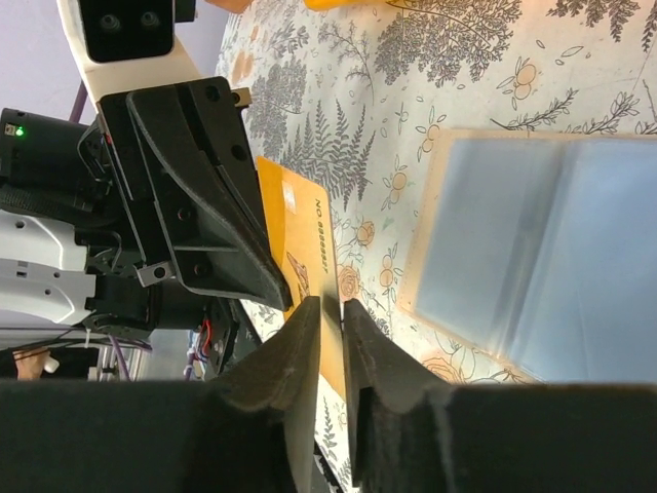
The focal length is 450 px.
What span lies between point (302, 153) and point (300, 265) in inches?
9.83

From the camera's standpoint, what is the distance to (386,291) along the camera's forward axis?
0.903 feet

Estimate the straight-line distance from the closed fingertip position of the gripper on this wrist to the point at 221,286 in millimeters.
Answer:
87

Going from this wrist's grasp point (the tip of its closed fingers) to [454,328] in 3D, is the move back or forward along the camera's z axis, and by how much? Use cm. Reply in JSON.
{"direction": "forward", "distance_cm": 6.7}

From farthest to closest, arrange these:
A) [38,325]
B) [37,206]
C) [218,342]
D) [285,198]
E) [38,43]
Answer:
1. [38,325]
2. [38,43]
3. [218,342]
4. [37,206]
5. [285,198]

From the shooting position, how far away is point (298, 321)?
0.379 feet

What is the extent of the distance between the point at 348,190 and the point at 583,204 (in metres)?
0.177

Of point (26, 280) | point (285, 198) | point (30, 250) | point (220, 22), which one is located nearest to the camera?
point (285, 198)

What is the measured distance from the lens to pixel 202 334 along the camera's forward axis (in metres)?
0.542

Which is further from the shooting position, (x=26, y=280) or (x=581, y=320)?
(x=26, y=280)

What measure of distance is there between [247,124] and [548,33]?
1.266 ft

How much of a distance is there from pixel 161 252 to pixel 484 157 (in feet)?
0.556

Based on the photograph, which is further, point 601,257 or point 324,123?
point 324,123

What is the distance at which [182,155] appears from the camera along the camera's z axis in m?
0.205

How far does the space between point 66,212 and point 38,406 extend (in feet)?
0.956

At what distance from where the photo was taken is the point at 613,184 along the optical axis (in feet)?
0.538

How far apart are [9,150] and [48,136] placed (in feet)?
0.070

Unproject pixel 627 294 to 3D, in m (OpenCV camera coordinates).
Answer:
(0.107, 0.017, 0.156)

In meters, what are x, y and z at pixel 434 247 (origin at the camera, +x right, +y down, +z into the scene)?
(0.056, 0.000, 0.232)

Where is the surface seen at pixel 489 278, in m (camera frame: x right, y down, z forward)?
(0.073, 0.015, 0.199)

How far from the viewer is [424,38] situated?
273 millimetres

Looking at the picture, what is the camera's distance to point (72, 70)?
2.108ft

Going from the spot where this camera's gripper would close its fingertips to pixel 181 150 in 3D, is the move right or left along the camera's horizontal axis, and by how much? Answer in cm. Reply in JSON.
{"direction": "left", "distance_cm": 6.9}

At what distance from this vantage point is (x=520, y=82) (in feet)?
0.688

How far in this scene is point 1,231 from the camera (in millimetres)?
306

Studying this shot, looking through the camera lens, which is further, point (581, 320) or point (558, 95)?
point (558, 95)

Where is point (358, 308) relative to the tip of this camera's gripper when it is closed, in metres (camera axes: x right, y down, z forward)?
(0.008, -0.002, -0.020)
